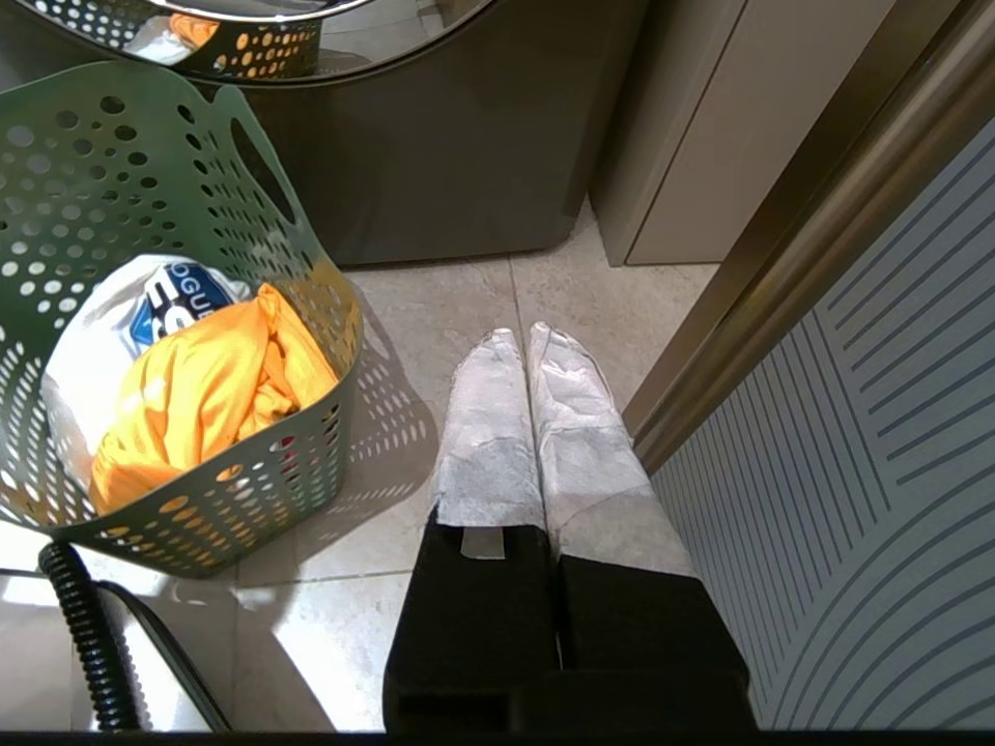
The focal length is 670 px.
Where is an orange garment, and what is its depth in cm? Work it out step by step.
Position in the image: (196, 394)
Edge pixels: (92, 450), (310, 331)
Span in the image = √((310 − 92)² + (450 − 331)²) = 248 px
Real span ≈ 22.4 cm
Depth = focal length × real span / span in the image = 670 × 22.4 / 248 = 60.5 cm
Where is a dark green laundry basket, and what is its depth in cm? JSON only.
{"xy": [8, 206], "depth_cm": 60.7}
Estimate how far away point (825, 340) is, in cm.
37.7
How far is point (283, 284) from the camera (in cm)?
65.6
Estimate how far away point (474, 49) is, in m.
0.600
